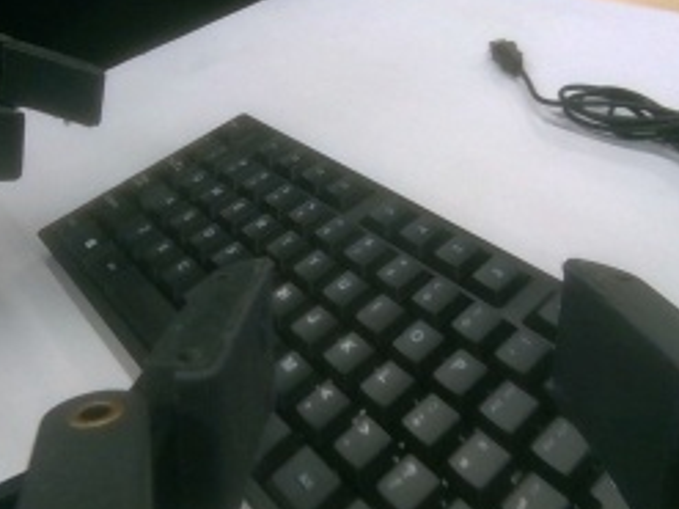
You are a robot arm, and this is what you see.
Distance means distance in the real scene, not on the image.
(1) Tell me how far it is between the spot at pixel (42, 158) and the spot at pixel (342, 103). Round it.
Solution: 19 cm
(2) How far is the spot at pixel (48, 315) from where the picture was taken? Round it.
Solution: 28 cm
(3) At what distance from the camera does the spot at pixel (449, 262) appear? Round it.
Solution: 22 cm
